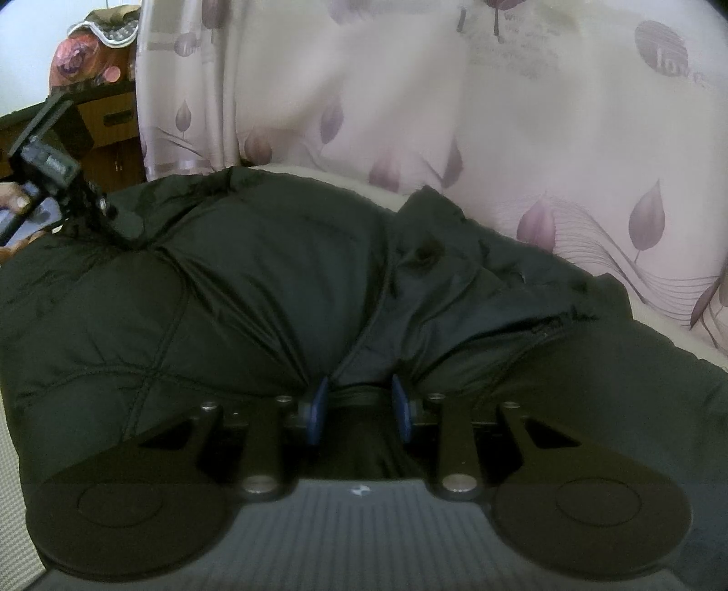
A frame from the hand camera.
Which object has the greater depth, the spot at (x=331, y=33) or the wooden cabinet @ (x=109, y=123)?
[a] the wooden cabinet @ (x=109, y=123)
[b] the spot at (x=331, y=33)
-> a
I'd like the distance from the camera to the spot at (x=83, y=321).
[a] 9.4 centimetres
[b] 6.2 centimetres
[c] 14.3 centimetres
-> c
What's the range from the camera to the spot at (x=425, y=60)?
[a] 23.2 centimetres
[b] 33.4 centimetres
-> b
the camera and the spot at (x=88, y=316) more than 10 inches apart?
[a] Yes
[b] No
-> b
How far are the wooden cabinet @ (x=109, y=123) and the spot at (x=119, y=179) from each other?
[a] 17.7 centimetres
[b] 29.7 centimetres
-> a
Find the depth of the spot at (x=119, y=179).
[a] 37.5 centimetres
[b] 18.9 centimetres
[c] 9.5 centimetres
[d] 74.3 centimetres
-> d
